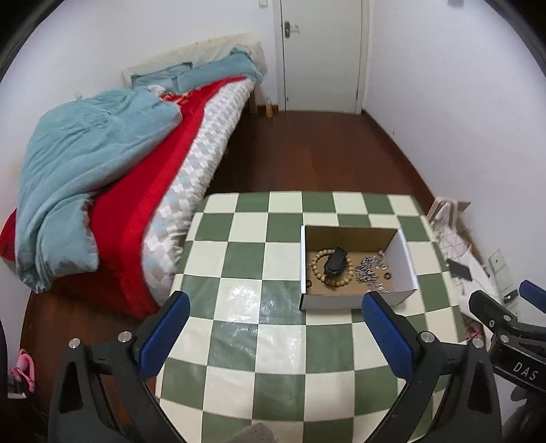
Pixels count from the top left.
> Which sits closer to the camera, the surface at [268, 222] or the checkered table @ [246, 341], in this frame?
The checkered table @ [246, 341] is nearer.
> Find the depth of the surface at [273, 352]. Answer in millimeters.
Maybe 282 millimeters.
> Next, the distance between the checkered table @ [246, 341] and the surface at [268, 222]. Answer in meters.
I'd say 0.247 meters.
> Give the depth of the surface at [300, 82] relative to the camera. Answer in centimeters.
It's about 177.8 centimeters away.
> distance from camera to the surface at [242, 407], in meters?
Its depth is about 0.224 meters.
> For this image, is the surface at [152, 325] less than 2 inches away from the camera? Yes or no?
No
